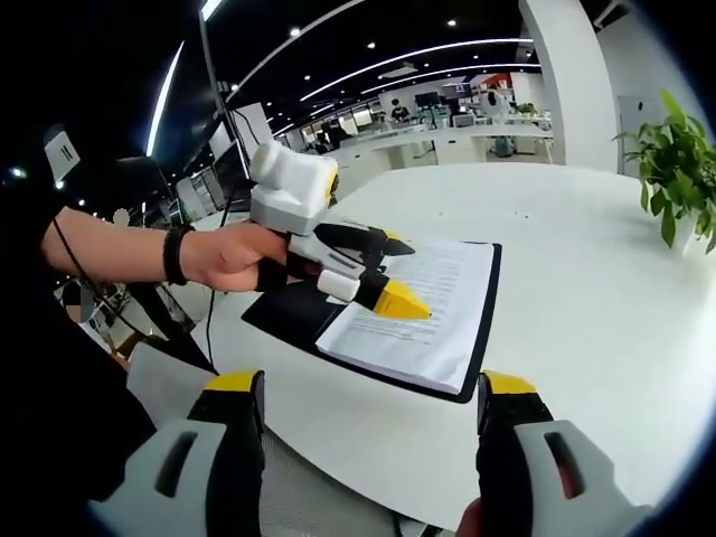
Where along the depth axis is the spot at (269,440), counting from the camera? approximately 23.2 cm
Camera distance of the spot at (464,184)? approximately 72.9 cm
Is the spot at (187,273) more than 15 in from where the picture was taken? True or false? false
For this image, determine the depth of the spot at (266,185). approximately 17.3 cm
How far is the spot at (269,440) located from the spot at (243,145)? approximately 67.1 cm
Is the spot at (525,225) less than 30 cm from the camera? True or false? false
